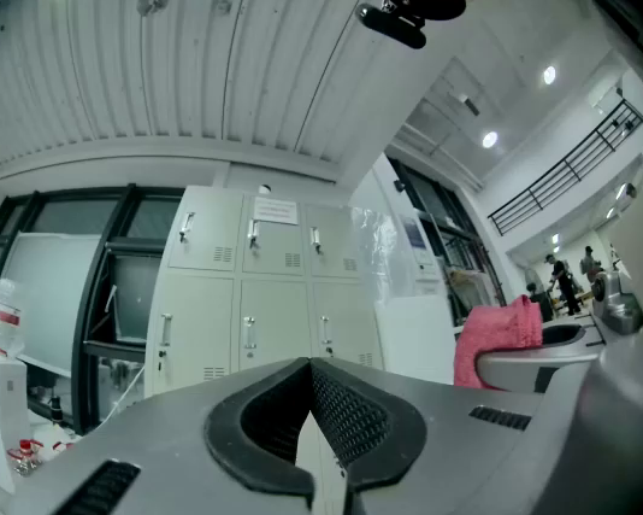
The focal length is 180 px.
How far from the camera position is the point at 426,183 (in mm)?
3675

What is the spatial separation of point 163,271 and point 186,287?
0.12 m

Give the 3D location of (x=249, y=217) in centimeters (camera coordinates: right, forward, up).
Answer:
(-33.6, 81.2, 19.2)

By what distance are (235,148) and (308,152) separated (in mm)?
718

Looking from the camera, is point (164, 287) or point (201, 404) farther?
point (164, 287)

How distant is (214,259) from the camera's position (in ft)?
2.13

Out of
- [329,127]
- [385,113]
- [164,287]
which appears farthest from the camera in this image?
[329,127]

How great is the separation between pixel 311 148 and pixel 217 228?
1.39 metres

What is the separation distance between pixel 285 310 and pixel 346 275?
0.35 metres

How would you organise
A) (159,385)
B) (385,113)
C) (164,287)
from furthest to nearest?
(385,113)
(164,287)
(159,385)

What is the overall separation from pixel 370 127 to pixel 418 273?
127.0 cm

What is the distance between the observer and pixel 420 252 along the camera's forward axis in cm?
169.0

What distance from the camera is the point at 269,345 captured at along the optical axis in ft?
1.94

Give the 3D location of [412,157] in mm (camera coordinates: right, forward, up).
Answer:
(1867, 3318, 2038)

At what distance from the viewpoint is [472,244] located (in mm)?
3090

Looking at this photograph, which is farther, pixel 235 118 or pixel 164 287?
pixel 235 118

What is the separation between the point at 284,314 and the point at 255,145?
171.3cm

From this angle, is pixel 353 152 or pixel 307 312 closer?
pixel 307 312

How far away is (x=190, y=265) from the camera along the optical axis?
1.957ft

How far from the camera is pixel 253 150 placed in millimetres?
1553

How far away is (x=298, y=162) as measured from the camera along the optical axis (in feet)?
5.46

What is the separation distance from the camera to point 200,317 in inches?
20.99

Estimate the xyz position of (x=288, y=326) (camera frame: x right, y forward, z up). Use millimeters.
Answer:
(-124, 657, -263)
